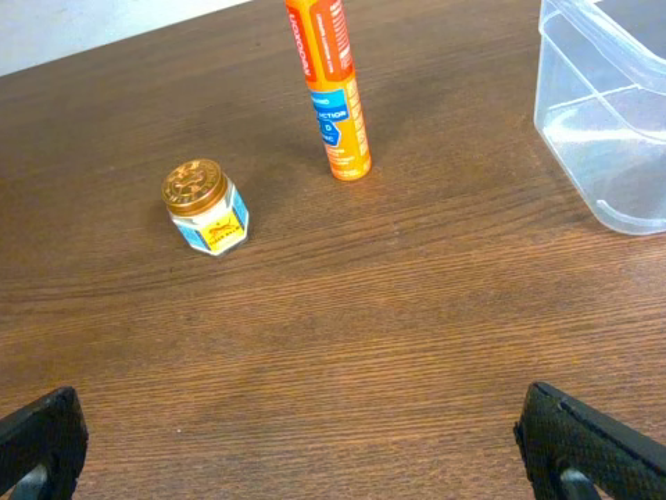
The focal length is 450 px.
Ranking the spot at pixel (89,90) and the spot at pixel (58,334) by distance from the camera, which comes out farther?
spot at pixel (89,90)
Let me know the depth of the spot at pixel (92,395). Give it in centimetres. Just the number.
24.6
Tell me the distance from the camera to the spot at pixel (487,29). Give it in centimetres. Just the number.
38.4
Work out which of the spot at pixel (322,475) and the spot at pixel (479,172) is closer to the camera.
spot at pixel (322,475)
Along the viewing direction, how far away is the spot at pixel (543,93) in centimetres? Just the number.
25.6
